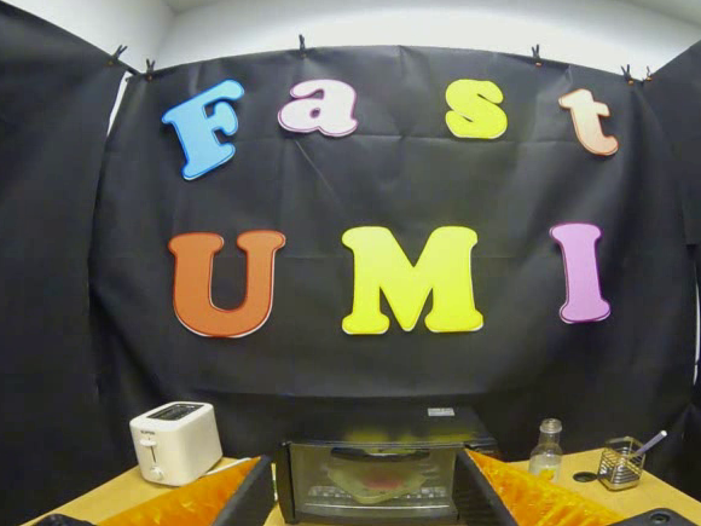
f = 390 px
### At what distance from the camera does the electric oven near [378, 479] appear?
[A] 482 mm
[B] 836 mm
A

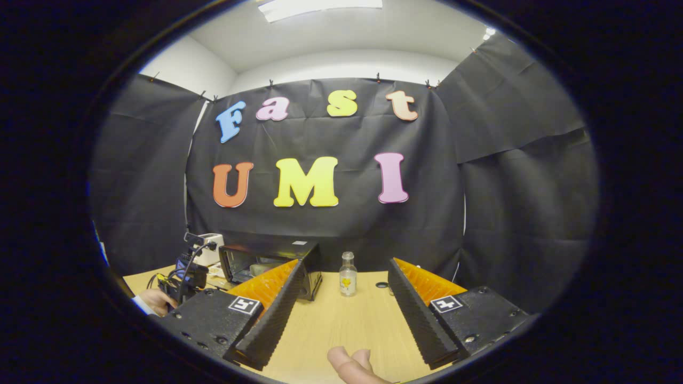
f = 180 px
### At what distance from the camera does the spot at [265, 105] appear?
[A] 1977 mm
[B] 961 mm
B

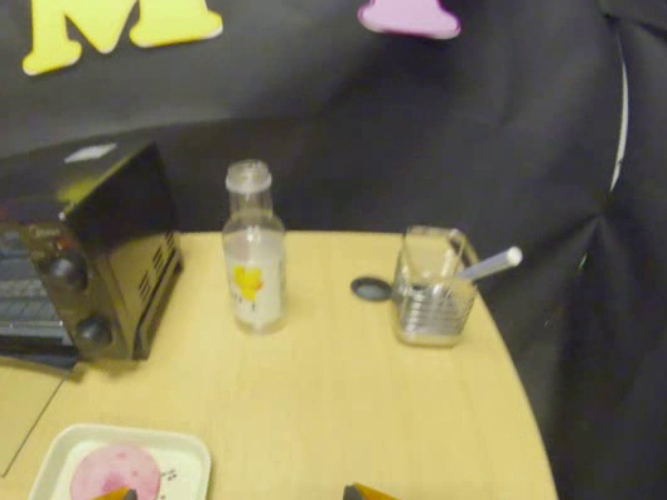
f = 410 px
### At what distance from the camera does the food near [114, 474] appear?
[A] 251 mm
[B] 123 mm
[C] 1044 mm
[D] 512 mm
A

